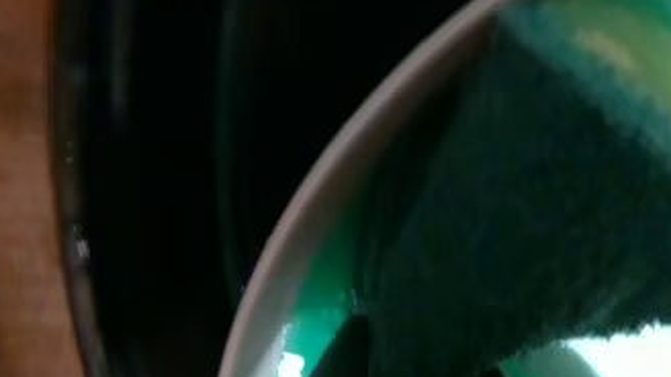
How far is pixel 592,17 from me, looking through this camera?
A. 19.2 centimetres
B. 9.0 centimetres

B.

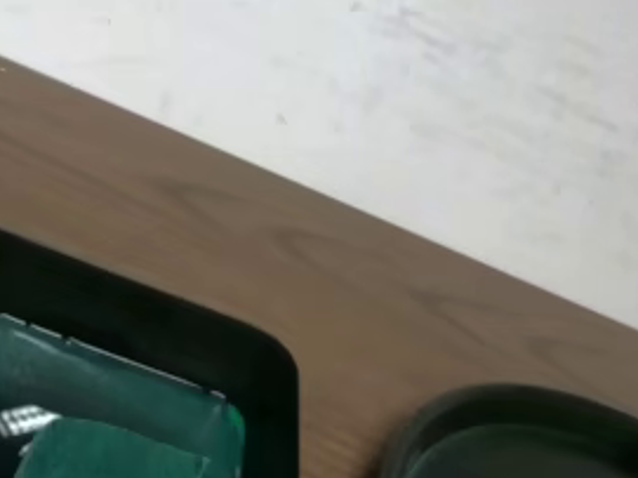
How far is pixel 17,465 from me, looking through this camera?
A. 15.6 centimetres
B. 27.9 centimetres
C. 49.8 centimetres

B.

